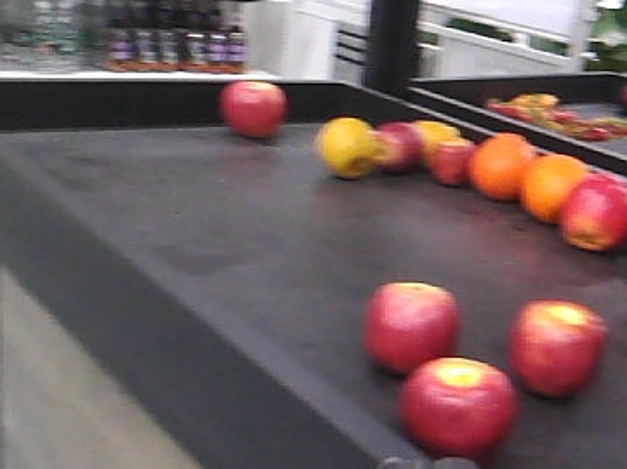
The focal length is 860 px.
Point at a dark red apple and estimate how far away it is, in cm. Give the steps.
Pixel: (600, 207)
Edges: (583, 247), (618, 176)
Apparent size = sqrt((618 - 583)^2 + (247 - 176)^2) = 79 px
Real size ≈ 9.9 cm
Distance = focal length * real size / apparent size = 860 * 9.9 / 79 = 107.8 cm
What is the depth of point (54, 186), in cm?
82.7
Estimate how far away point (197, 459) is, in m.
0.824
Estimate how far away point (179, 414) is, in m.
0.675
